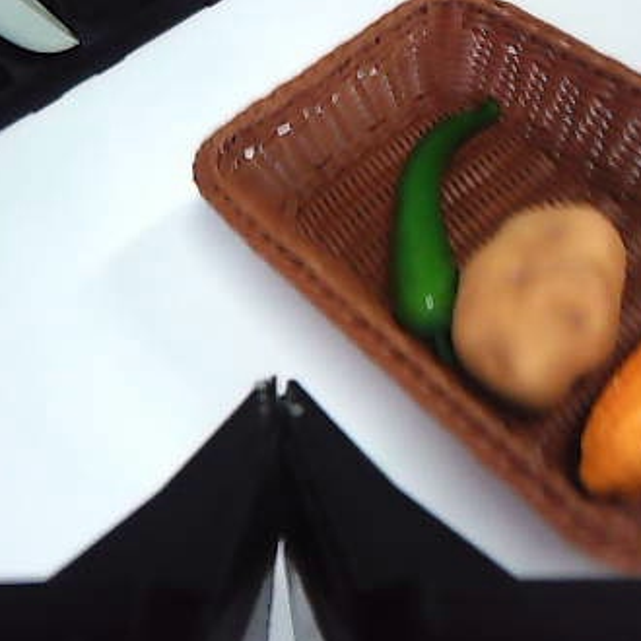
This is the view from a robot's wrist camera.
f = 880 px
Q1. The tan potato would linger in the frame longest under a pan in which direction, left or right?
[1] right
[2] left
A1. [1] right

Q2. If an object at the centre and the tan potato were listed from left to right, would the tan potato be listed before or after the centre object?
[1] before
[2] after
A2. [2] after

